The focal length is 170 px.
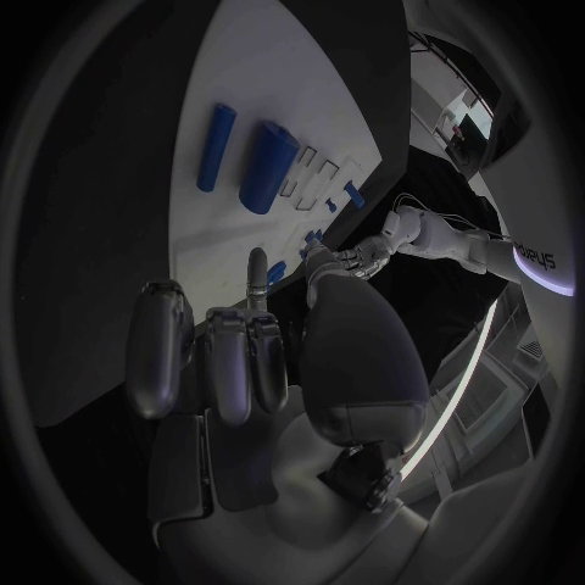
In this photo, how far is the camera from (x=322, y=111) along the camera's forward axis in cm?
12.1

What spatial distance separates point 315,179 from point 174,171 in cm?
15.5

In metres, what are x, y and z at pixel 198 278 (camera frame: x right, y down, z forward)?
(-0.112, -0.013, 0.188)

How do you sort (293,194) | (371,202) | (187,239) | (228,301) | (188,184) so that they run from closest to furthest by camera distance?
1. (188,184)
2. (187,239)
3. (293,194)
4. (228,301)
5. (371,202)

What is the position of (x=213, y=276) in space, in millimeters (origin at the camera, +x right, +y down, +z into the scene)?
(-101, -17, 212)

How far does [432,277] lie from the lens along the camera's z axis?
36.32 inches

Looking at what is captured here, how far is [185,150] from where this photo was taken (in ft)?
0.261

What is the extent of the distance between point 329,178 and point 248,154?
4.94 inches

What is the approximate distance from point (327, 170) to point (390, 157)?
30.2cm

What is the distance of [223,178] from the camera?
4.64 inches

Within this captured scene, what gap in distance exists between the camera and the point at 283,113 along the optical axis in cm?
10.4

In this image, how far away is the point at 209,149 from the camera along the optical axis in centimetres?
8.1

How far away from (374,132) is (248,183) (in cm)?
23.4

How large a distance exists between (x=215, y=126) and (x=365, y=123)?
0.688 ft

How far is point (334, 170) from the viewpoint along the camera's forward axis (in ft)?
0.613

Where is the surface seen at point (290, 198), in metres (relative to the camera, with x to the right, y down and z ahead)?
(0.003, -0.091, 0.188)

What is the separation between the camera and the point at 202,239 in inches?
5.93

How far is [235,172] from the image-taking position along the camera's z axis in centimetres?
12.1

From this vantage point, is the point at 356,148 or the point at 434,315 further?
the point at 434,315

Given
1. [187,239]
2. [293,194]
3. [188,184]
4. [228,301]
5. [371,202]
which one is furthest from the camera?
[371,202]

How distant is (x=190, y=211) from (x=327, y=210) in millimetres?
277

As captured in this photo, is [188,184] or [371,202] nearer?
[188,184]
